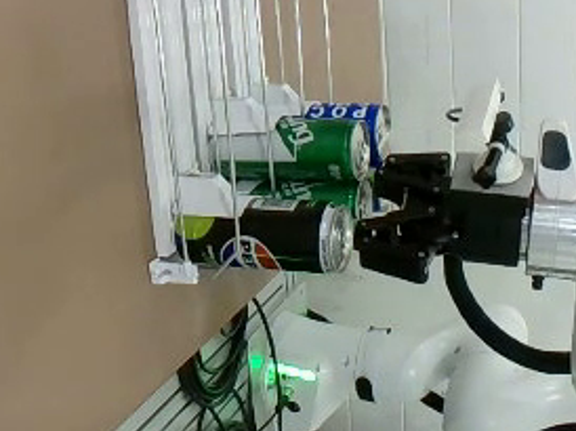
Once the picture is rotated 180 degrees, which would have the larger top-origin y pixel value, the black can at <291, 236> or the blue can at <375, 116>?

the blue can

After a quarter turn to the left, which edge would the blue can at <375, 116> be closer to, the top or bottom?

top

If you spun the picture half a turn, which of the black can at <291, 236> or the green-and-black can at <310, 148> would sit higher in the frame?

the black can

